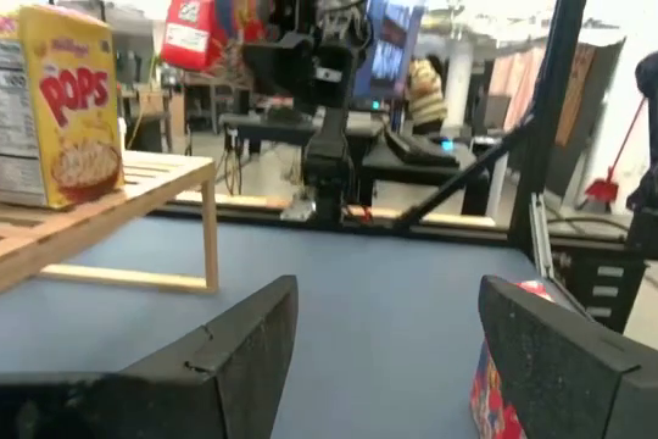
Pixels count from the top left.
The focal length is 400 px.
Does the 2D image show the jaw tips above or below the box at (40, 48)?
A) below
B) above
A)

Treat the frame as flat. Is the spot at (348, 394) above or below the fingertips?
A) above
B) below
B)

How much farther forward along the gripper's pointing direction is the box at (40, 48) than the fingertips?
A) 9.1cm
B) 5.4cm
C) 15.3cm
C)

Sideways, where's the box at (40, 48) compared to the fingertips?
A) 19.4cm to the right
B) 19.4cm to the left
B)

